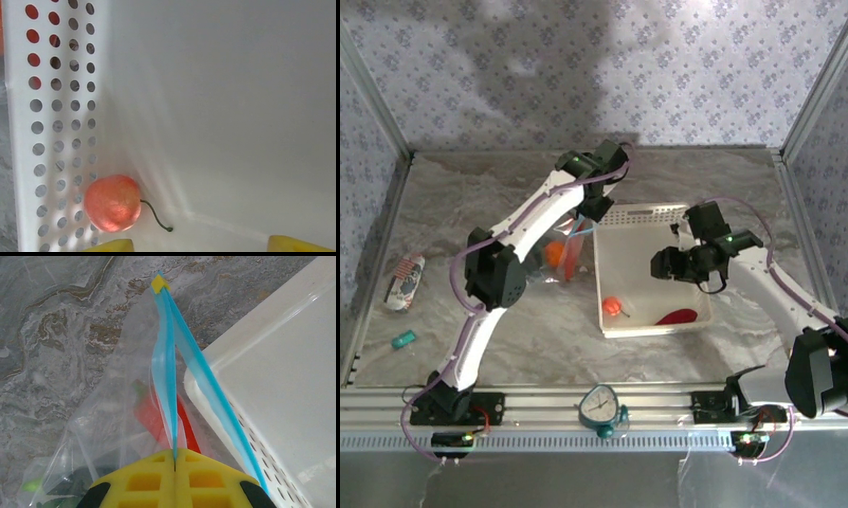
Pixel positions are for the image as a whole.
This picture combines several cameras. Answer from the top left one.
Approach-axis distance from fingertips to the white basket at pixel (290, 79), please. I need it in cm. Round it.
About 11 cm, forward only.
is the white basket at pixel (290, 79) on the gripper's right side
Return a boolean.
True
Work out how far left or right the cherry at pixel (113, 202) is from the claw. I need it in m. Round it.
Just about 0.06 m to the left.
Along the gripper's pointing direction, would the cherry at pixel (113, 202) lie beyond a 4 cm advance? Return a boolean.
True
